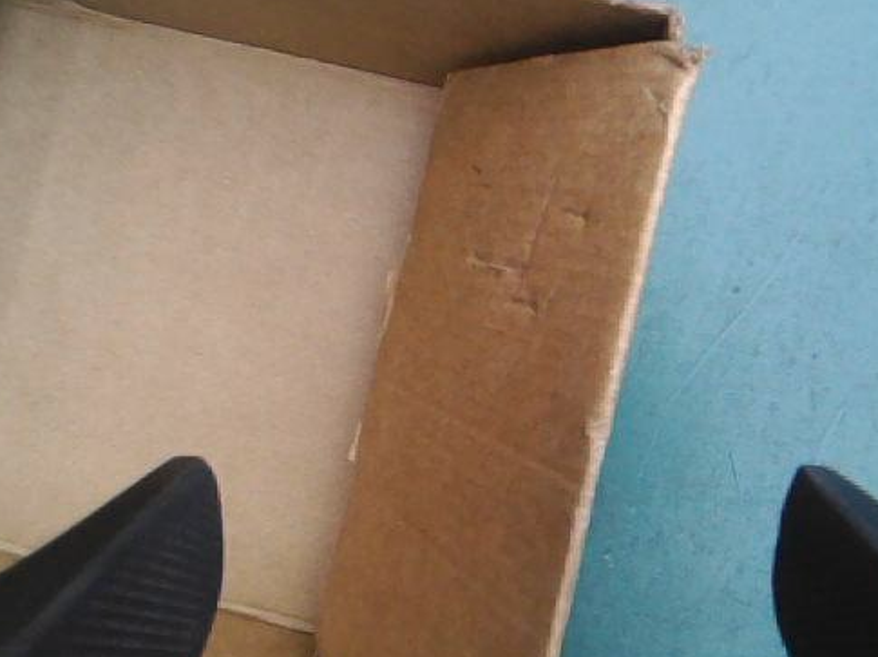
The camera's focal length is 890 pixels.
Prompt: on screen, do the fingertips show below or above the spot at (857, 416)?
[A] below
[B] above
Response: [A] below

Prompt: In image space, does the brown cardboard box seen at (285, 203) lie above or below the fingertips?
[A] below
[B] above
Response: [B] above

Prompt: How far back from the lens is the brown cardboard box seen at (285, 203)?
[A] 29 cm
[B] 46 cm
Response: [A] 29 cm

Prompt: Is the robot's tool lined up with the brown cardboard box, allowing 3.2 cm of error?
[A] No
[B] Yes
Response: [A] No

